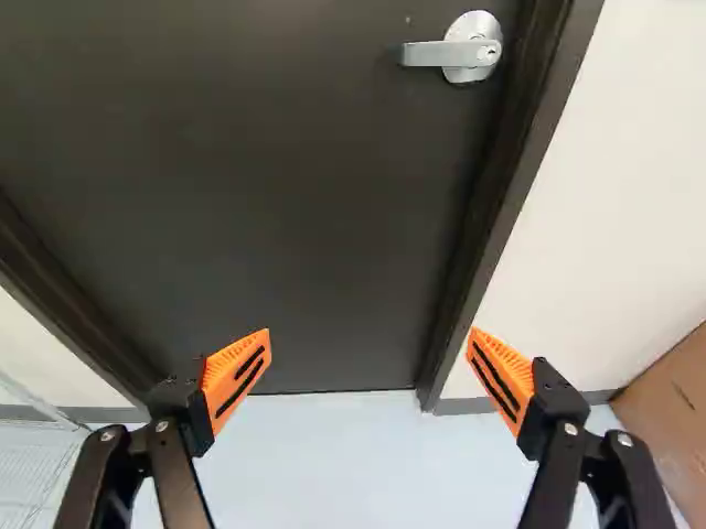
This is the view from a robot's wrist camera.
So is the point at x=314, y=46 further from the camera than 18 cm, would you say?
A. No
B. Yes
B. Yes
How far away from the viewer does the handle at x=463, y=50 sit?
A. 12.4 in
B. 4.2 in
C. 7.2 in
A. 12.4 in
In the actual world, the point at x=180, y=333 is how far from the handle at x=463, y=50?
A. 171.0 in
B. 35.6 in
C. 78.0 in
B. 35.6 in
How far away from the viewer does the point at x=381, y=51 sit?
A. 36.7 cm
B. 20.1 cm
A. 36.7 cm
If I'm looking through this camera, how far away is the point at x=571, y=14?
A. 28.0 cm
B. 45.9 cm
A. 28.0 cm
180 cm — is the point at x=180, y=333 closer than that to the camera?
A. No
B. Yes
B. Yes
